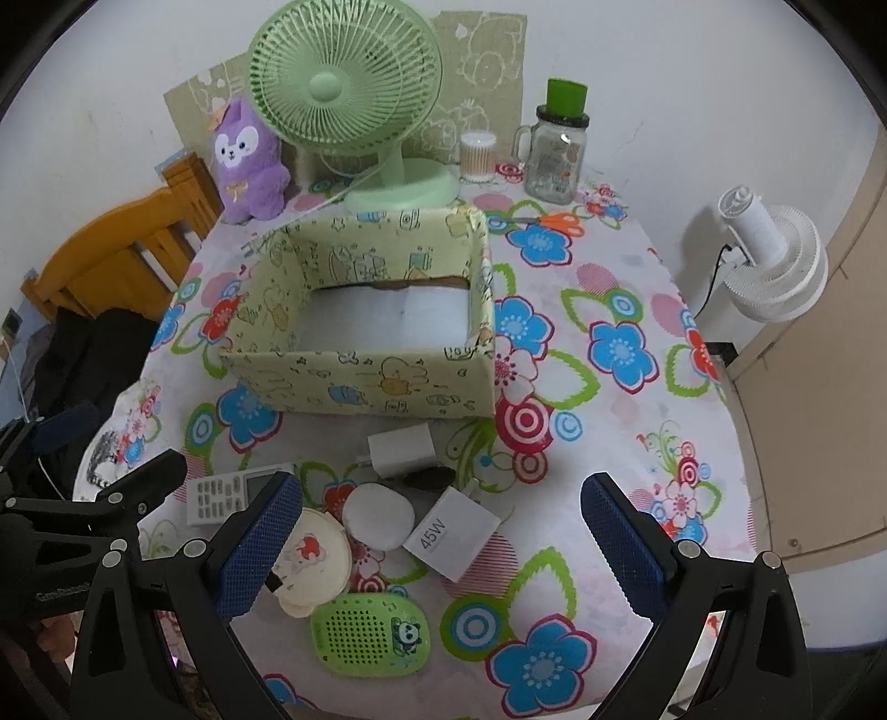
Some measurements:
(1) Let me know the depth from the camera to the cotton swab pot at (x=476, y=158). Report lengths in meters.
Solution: 0.425
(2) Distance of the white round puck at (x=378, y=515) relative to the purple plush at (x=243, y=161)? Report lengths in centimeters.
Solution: 50.9
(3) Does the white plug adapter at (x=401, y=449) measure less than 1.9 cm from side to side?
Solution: Nope
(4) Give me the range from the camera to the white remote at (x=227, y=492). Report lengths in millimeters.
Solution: 236
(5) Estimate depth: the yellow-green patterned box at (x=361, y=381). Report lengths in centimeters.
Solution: 22.2
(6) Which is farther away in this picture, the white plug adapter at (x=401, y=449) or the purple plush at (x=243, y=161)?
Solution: purple plush
